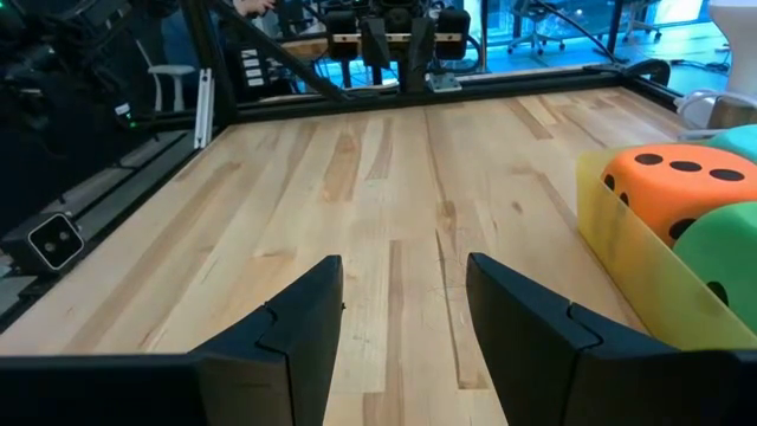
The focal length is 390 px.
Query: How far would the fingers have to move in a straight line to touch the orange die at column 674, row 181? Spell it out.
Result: twenty-two centimetres
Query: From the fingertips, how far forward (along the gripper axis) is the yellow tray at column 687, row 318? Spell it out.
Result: eight centimetres
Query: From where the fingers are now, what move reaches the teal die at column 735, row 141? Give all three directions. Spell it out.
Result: right: twenty-four centimetres / up: one centimetre / forward: seventeen centimetres
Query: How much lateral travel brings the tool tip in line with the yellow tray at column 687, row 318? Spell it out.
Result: right: sixteen centimetres
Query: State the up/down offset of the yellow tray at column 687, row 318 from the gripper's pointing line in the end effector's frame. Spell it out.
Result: down: seven centimetres
